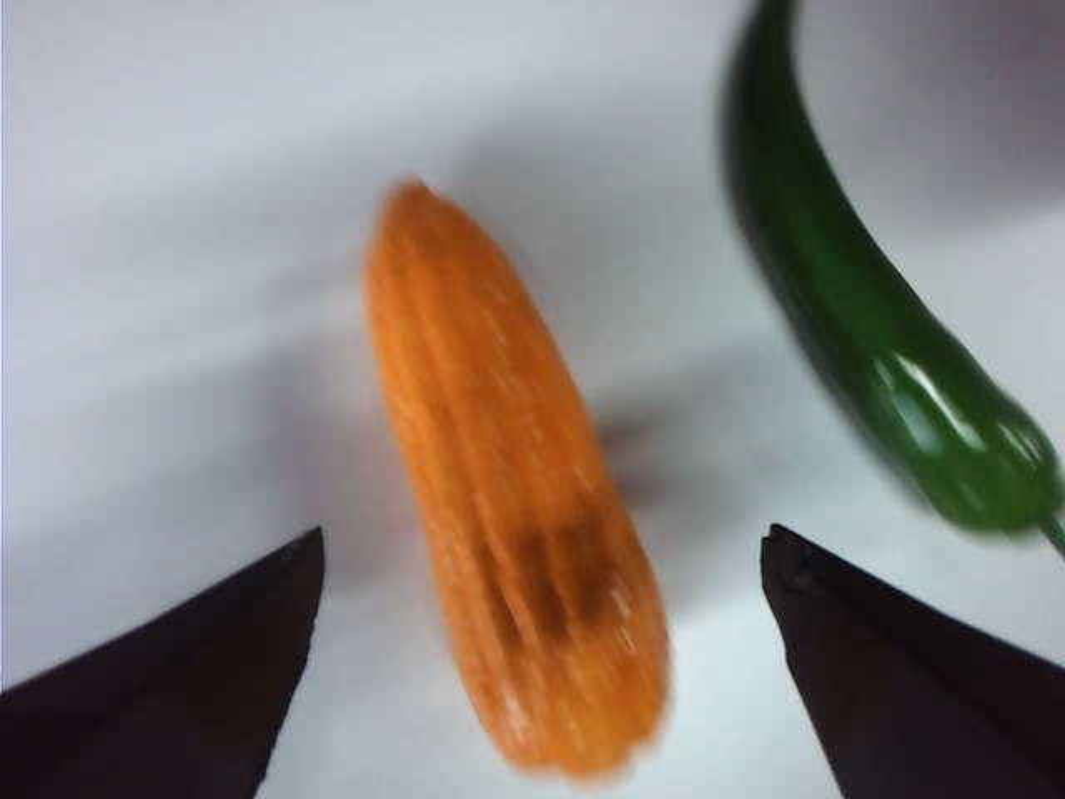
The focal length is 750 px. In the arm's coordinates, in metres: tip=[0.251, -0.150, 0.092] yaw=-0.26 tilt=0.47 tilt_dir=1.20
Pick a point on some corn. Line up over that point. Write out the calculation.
Corn: at (510, 501)
Going straight down, the gripper lands at: (539, 544)
Gap right in the picture: about -0.006 m
Gap up in the picture: about 0.009 m
Picture right, in the arm's axes = (cos(yaw), sin(yaw)) = (cos(-0.26), sin(-0.26)) = (0.966, -0.257)
Picture up, in the arm's axes = (-sin(yaw), cos(yaw)) = (0.257, 0.966)
Move = gap right * picture right + gap up * picture up = -0.006 * (0.966, -0.257) + 0.009 * (0.257, 0.966) = (-0.003, 0.010) m
Goal = tip + move = (0.251, -0.150) + (-0.003, 0.010) = (0.248, -0.140) m
Length of the move = sqrt((-0.003)^2 + 0.010^2) = 0.010 m
Already lined up (within 0.02 m)? 0.010 < 0.02, so yes
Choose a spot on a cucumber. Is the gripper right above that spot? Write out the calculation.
Cucumber: at (866, 315)
Going straight down, the gripper lands at: (539, 544)
Gap right in the picture: about 0.079 m
Gap up in the picture: about 0.051 m
Picture right, in the arm's axes = (cos(yaw), sin(yaw)) = (cos(-0.26), sin(-0.26)) = (0.966, -0.257)
Picture up, in the arm's axes = (-sin(yaw), cos(yaw)) = (0.257, 0.966)
Move = gap right * picture right + gap up * picture up = 0.079 * (0.966, -0.257) + 0.051 * (0.257, 0.966) = (0.089, 0.029) m
Goal = tip + move = (0.251, -0.150) + (0.089, 0.029) = (0.340, -0.121) m
Length of the move = sqrt(0.089^2 + 0.029^2) = 0.094 m
Lined up (within 0.02 m)? 0.094 >= 0.02, so no
